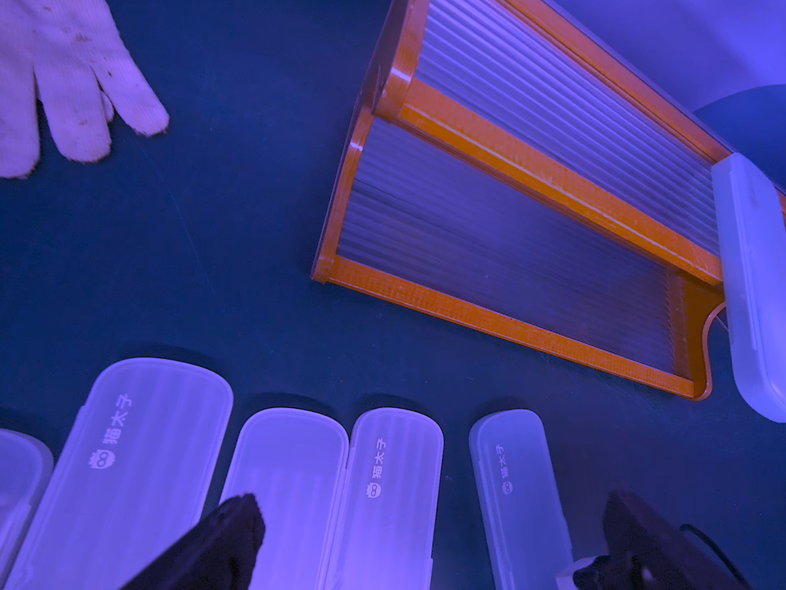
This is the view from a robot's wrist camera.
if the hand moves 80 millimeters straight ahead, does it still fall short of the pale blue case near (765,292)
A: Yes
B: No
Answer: A
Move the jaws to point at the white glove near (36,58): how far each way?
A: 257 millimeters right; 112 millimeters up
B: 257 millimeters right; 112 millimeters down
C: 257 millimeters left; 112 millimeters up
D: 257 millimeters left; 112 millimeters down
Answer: C
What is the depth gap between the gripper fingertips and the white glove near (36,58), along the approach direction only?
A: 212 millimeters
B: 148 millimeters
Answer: A
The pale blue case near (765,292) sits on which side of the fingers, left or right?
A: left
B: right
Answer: B
